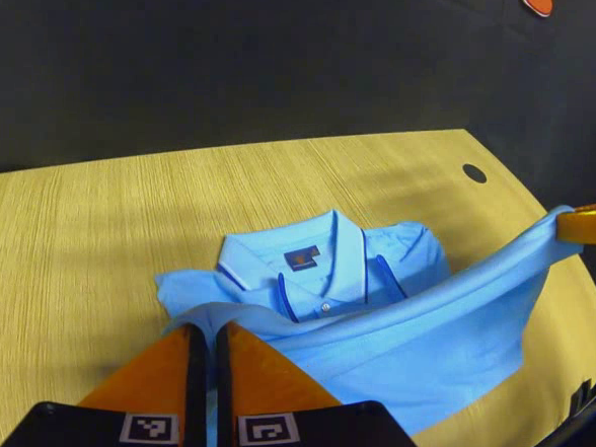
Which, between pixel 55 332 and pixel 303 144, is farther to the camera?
pixel 303 144

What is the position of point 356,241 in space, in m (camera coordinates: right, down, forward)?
(0.067, 0.024, 0.367)

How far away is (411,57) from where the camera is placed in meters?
0.393

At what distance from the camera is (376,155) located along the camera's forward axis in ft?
1.697

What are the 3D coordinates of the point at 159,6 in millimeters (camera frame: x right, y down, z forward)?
(-117, -234, 221)

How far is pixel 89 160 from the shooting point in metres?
0.363

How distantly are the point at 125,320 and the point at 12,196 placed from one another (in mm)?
251

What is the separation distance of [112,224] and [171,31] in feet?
0.808

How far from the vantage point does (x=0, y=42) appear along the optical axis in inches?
6.61

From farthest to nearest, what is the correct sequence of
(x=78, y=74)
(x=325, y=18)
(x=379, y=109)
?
(x=379, y=109), (x=325, y=18), (x=78, y=74)

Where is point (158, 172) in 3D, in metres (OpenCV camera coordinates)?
(-0.178, -0.073, 0.383)

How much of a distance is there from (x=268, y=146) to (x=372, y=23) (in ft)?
0.825

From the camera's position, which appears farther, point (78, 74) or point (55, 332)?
point (78, 74)

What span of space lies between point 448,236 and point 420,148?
0.756 ft

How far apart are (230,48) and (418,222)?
0.342 meters

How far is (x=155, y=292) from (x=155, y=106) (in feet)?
0.794

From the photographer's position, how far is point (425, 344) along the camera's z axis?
0.249 metres

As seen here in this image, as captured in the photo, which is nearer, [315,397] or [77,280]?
[315,397]

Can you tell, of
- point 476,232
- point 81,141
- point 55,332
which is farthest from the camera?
point 476,232

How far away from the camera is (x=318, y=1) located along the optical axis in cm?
27.4

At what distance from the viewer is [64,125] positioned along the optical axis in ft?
0.972

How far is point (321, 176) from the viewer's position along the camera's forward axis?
1.476 feet

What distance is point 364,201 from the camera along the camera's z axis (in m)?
0.433
